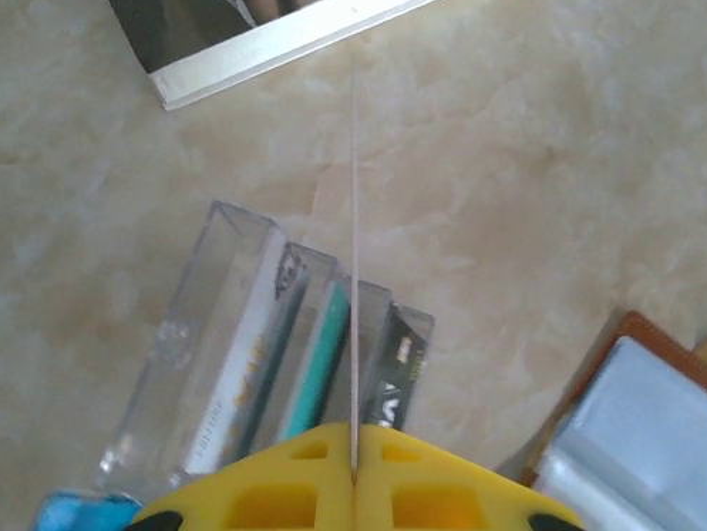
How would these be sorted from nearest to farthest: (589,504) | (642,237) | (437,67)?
1. (589,504)
2. (642,237)
3. (437,67)

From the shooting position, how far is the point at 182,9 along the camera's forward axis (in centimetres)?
28.5

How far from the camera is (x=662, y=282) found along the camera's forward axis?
30.5cm

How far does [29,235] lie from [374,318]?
190mm

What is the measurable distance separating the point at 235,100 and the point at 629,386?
0.259 metres

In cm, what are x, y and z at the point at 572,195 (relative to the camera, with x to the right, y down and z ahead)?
(12.4, -4.0, 31.5)

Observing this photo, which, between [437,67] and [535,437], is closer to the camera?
[535,437]

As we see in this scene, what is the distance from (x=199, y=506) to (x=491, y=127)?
0.297 meters

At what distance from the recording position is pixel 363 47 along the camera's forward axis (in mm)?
333

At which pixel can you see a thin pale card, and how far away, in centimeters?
(354, 190), 30.6 centimeters

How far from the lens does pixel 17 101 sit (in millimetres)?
311

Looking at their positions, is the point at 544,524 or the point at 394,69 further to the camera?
the point at 394,69

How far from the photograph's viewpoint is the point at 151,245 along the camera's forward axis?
29.4cm

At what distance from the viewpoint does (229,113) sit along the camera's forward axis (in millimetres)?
316

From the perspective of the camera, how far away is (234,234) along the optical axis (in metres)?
0.197

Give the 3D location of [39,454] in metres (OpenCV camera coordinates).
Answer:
(-0.149, 0.089, 0.264)

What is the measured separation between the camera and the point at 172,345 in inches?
7.47

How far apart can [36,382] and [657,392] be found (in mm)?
306
